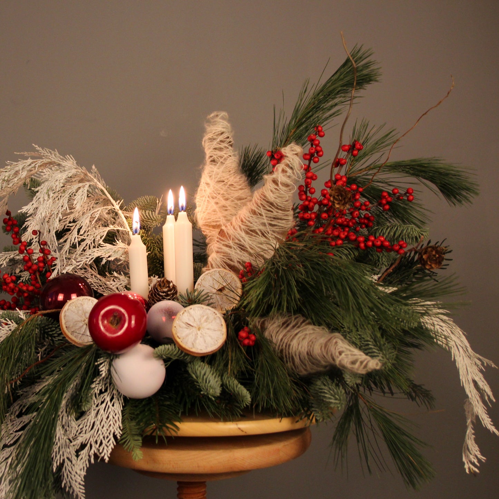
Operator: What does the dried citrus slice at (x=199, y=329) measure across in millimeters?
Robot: 60 millimeters
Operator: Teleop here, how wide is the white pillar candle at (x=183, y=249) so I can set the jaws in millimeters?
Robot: 20 millimeters
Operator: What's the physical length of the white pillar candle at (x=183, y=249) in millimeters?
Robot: 132 millimeters
